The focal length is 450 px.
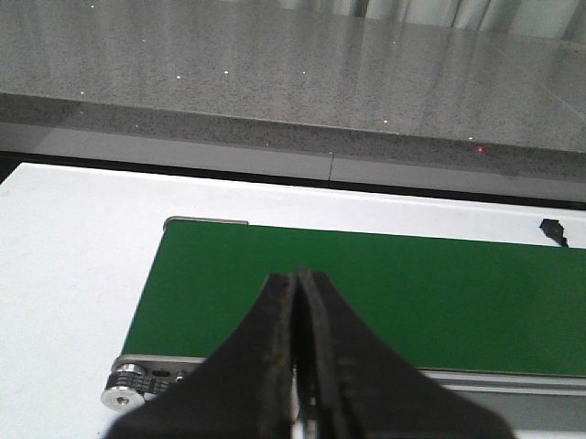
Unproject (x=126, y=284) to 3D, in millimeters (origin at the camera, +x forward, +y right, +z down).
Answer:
(444, -164, 84)

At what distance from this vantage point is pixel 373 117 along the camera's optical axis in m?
0.605

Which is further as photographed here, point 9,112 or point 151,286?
point 9,112

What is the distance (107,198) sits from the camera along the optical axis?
1.828 feet

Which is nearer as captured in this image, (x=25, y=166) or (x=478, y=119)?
(x=25, y=166)

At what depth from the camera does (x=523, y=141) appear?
59.2cm

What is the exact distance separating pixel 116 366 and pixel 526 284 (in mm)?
343

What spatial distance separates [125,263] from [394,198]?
0.356 metres

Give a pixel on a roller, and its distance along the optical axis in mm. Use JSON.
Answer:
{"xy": [129, 379], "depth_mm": 288}

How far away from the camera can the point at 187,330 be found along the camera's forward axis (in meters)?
0.327

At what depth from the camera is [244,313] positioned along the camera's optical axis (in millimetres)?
346

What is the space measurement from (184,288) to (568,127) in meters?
0.584

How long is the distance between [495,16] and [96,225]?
104.1 cm

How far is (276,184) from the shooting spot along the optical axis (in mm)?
626

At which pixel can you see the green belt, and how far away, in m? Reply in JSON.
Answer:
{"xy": [385, 293], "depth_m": 0.377}

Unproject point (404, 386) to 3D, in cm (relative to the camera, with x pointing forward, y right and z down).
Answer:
(6.4, 1.6, 2.6)

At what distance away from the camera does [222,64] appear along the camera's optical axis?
0.718 metres

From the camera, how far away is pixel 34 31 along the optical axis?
0.752m
